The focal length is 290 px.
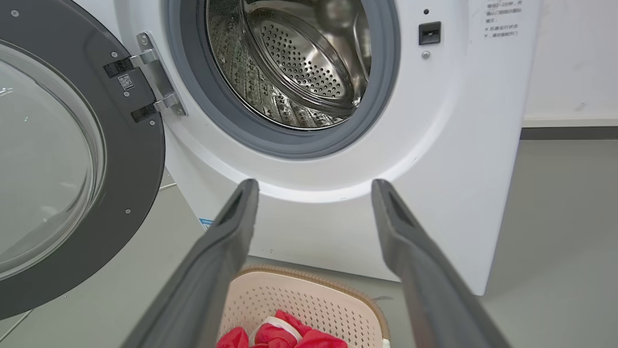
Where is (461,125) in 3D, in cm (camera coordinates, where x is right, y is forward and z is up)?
(18.0, 33.8, 5.8)

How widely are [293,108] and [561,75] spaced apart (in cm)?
73.0

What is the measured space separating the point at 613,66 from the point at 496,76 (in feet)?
2.390

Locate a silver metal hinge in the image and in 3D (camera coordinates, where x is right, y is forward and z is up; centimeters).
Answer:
[157,75], at (-24.7, 46.2, 16.0)

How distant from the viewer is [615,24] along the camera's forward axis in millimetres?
644

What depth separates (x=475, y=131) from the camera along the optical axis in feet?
1.104

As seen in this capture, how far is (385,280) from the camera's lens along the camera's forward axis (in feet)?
1.986

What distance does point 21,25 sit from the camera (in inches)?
12.84

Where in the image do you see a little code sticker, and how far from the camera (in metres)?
(125, 82), 0.426 metres

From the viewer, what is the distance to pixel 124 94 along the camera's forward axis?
0.428 meters

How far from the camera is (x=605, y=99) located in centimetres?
73.9

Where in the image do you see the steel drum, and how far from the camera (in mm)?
[294,52], 766 mm

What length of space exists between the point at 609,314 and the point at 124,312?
100.4 centimetres

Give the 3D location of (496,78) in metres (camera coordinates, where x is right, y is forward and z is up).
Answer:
(0.196, 0.296, 0.100)

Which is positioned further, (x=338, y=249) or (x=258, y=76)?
(x=258, y=76)

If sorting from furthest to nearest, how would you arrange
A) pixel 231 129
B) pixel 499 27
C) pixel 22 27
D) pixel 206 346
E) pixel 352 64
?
1. pixel 352 64
2. pixel 231 129
3. pixel 22 27
4. pixel 499 27
5. pixel 206 346

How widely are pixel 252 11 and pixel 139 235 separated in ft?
2.515

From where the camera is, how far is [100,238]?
453 mm

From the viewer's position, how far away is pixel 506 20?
0.263m

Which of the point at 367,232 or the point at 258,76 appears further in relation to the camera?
the point at 258,76
